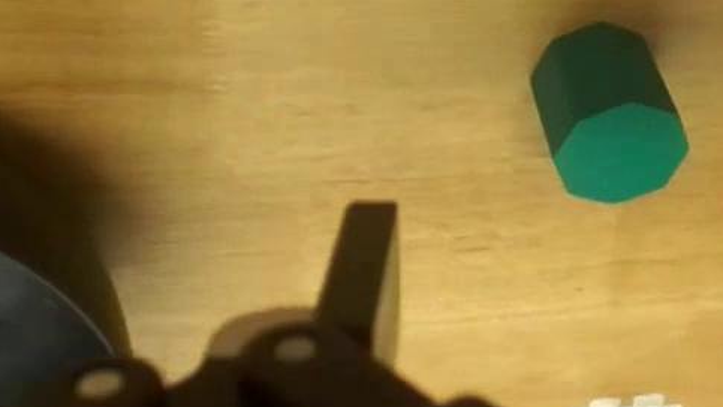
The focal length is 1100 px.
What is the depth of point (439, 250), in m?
0.38
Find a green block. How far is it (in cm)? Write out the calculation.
Location: (606, 111)
Endpoints: (574, 30), (638, 196)
Size in pixels = sqrt((638 - 574)^2 + (196 - 30)^2) = 178 px
True size ≈ 5.2 cm
Distance = focal length * true size / size in pixels = 1100 * 5.2 / 178 = 32.1 cm
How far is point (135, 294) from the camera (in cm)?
36.9
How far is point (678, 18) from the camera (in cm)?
33.3
